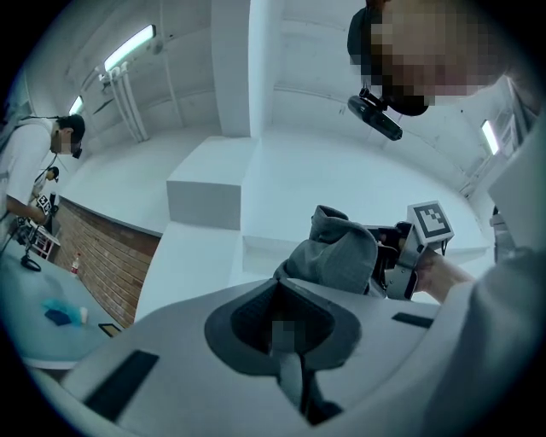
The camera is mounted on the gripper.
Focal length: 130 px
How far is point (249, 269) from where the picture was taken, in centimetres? 63.7 cm
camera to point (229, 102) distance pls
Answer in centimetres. 60.9 cm
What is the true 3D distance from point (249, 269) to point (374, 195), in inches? 38.6 in
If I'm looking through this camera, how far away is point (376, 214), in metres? 0.699 m
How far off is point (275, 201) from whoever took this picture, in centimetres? 69.5 cm
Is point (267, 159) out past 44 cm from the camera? Yes
